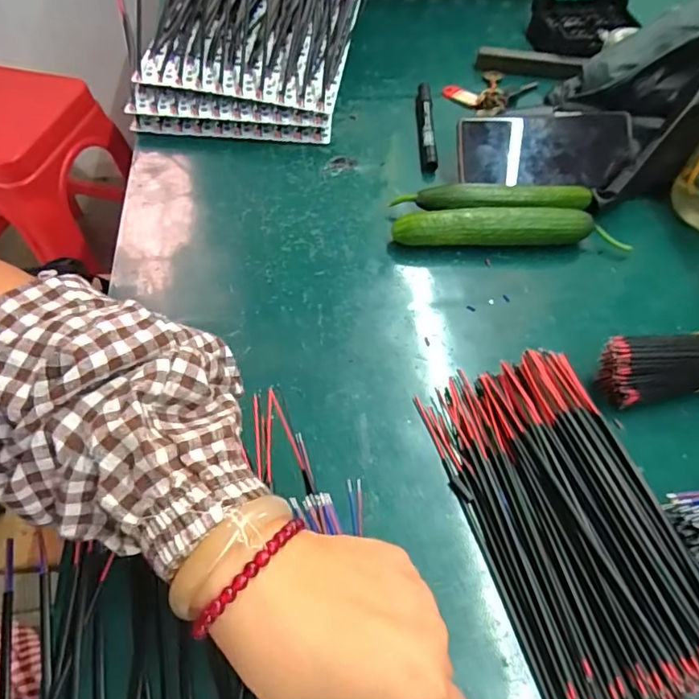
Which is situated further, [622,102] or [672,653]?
[622,102]

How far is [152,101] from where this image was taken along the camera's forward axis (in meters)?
0.515

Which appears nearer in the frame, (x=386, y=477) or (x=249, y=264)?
(x=386, y=477)

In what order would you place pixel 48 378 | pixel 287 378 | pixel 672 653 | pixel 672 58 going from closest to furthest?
pixel 48 378 < pixel 672 653 < pixel 287 378 < pixel 672 58

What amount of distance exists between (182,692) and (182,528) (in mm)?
119

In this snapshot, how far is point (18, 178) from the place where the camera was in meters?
0.899

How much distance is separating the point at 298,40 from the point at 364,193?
0.198 metres

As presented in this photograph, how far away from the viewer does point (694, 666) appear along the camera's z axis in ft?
0.862

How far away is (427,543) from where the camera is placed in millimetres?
313

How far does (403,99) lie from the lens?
1.902 ft

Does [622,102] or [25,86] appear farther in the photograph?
[25,86]

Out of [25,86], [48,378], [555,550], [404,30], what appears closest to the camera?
[48,378]

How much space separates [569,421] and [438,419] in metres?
0.084

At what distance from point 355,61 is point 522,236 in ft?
1.101

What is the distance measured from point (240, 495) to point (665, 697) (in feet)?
0.791

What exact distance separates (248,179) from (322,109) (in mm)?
106

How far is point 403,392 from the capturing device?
370 millimetres

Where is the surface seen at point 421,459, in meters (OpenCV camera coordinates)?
(0.047, 0.072, 0.343)

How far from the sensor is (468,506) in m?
0.325

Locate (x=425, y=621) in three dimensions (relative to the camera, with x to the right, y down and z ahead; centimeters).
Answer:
(3.1, 11.3, 21.8)

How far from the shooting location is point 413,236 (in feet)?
1.441

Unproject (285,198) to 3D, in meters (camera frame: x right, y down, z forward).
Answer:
(-0.058, -0.139, 0.481)

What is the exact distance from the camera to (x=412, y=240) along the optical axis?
17.41 inches
